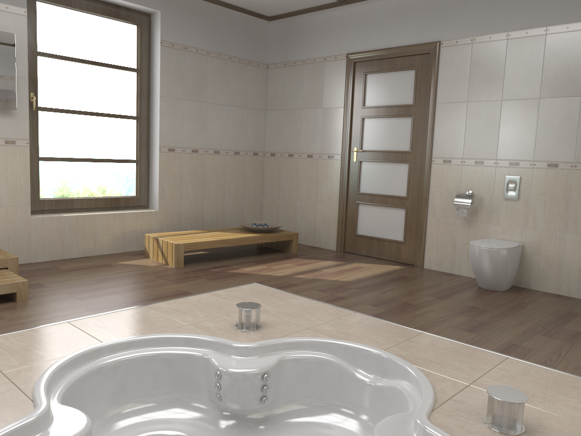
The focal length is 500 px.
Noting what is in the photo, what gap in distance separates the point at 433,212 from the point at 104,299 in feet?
9.90

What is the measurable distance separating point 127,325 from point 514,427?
2.08 meters

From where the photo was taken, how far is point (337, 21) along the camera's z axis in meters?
5.42

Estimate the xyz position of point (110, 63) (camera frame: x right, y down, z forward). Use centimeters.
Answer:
(-176, -151, 492)

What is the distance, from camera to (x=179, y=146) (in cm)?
538

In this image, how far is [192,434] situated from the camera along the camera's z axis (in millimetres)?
2536

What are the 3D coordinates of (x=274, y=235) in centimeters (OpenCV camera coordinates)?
(-16, 18, 515)

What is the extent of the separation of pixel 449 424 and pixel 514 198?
2799 mm

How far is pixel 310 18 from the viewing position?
568cm

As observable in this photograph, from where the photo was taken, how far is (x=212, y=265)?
15.1 ft

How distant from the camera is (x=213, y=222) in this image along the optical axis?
583 cm

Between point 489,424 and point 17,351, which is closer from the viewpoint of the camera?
point 489,424

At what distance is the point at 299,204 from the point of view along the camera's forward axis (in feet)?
19.5

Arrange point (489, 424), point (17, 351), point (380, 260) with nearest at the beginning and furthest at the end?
point (489, 424) < point (17, 351) < point (380, 260)

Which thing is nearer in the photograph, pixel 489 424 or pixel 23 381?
pixel 489 424

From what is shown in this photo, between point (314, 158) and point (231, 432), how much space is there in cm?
370

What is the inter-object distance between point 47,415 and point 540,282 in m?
3.75

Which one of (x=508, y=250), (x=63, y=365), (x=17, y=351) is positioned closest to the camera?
(x=63, y=365)

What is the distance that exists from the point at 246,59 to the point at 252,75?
0.20 meters

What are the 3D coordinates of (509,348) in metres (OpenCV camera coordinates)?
(1.23, 0.73, 2.81)

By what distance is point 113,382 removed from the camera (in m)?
2.57

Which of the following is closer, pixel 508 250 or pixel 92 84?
pixel 508 250

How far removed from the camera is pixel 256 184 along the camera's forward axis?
6.26 meters
